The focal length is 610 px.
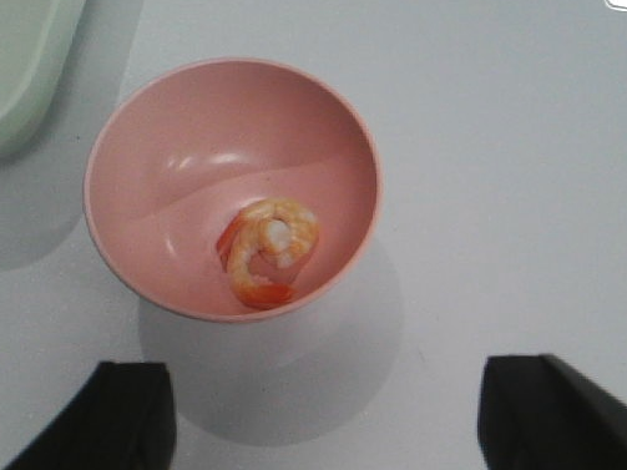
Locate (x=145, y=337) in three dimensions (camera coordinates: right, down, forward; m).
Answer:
(-0.086, 0.052, 0.314)

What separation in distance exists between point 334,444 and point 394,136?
17.8cm

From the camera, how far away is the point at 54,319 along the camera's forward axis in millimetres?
316

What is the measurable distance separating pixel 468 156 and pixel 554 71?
0.086 metres

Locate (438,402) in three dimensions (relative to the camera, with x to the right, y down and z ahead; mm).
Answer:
(62, 83, 306)

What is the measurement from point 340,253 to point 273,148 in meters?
0.077

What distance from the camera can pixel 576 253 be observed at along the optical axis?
340mm

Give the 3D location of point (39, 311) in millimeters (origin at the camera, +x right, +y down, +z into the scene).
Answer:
(-141, 39, 317)

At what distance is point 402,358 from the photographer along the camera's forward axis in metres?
0.314

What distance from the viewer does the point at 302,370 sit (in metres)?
0.310

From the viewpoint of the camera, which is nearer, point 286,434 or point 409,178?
point 286,434

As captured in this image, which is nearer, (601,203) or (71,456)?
(71,456)

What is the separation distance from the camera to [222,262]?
12.50 inches

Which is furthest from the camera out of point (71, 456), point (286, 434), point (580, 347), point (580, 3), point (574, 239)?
point (580, 3)

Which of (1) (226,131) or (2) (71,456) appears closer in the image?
(2) (71,456)

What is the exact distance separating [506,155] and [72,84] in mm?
261

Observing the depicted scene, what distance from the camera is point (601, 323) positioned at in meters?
0.325

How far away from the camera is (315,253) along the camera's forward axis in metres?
0.316

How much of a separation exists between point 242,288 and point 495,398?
0.213 metres

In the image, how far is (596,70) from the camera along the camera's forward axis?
0.390 m

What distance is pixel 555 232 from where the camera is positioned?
1.131 feet

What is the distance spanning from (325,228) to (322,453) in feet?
0.364

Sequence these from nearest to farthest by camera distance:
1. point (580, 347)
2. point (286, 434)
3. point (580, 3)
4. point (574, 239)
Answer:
point (286, 434)
point (580, 347)
point (574, 239)
point (580, 3)
